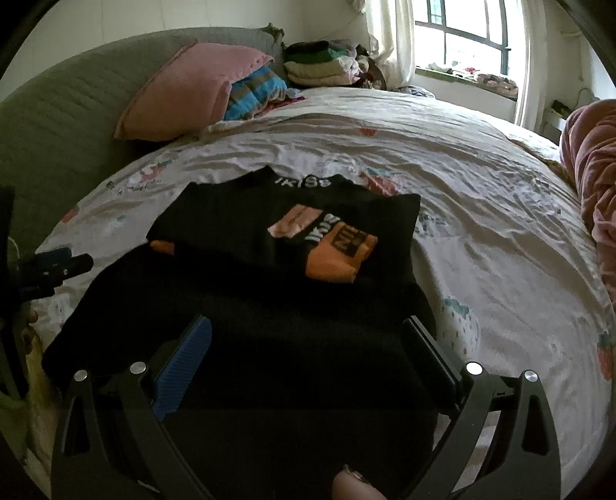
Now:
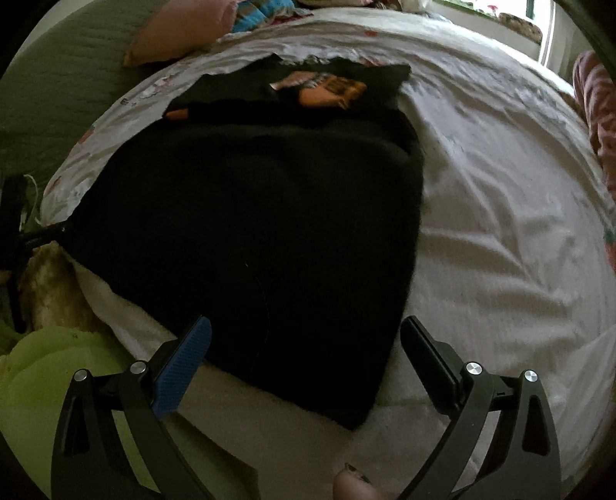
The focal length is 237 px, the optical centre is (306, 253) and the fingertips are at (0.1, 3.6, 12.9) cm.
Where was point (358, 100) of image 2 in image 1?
[367, 260]
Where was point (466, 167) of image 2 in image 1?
[479, 359]
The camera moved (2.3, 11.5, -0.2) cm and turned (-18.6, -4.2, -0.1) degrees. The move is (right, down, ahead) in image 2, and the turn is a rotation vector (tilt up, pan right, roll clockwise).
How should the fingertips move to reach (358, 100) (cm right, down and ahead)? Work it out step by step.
Same point in image 1: (367, 260)
Lens distortion: too large to triangulate
Depth by eye ≈ 23.2 cm
Right of the camera ≈ 6.1 cm
Down from the camera ≈ -18.0 cm
From the fingertips = (right, down, depth) − fingertips = (6.1, -18.0, 23.2) − (0.1, 3.6, 12.9) = (6.0, -21.6, 10.3) cm
Is that point where the fingertips would close? no
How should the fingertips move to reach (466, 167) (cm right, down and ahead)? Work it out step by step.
Same point in image 1: (479, 359)
Lens distortion: too large to triangulate
Depth by eye ≈ 16.1 cm
Right of the camera ≈ 13.8 cm
Down from the camera ≈ -7.4 cm
From the fingertips = (right, down, depth) − fingertips = (13.8, -7.4, 16.1) − (0.1, 3.6, 12.9) = (13.7, -11.0, 3.2) cm
Is that point where the fingertips would close? no
